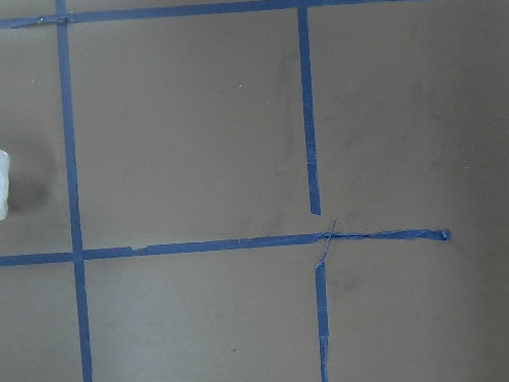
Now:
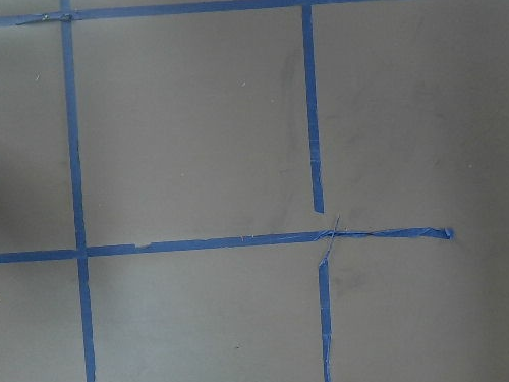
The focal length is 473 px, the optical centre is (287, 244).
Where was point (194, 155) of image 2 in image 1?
[191, 157]
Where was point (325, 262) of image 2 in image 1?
[321, 264]
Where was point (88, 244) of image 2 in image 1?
[84, 248]
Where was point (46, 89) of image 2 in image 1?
[42, 92]
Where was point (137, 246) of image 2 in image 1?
[134, 248]
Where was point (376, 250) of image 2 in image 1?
[373, 251]
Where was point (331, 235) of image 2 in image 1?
[328, 237]
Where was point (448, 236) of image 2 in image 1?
[445, 238]
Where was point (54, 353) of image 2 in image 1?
[51, 357]
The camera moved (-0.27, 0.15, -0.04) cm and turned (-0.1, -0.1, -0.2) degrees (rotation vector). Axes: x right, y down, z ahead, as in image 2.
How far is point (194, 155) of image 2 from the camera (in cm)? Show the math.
In image 1: (191, 157)
Lens distortion: small
With the camera's turn undone = (191, 157) rotated by (0.1, 0.1, 0.2) degrees = (192, 156)
Parallax in x = 192 - 194 = -2 px, too small to triangulate
Depth ≈ 48.4 cm
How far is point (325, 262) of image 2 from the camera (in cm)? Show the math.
In image 1: (321, 264)
Lens distortion: small
With the camera's turn undone = (321, 264) rotated by (0.1, 0.1, 0.2) degrees = (322, 263)
Parallax in x = 322 - 325 = -3 px, too small to triangulate
Depth ≈ 49.1 cm
